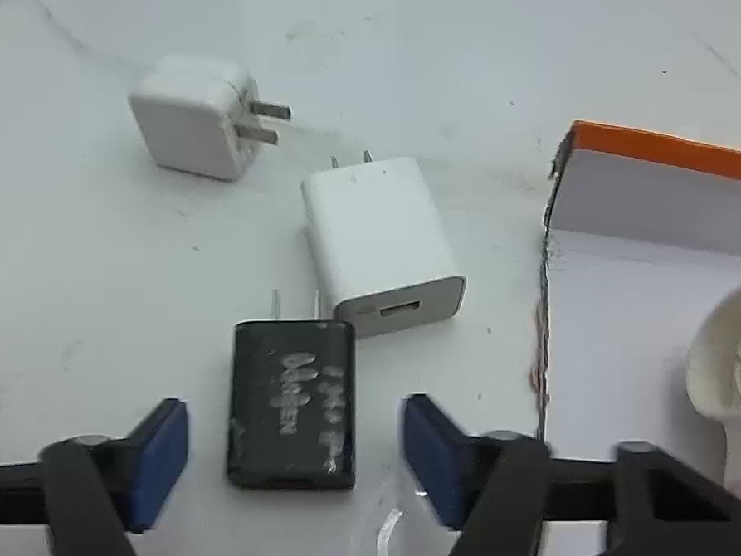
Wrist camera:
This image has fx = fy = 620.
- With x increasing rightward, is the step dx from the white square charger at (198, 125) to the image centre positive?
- yes
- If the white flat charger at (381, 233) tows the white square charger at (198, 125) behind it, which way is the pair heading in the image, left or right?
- right
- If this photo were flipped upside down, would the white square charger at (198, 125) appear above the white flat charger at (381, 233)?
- no
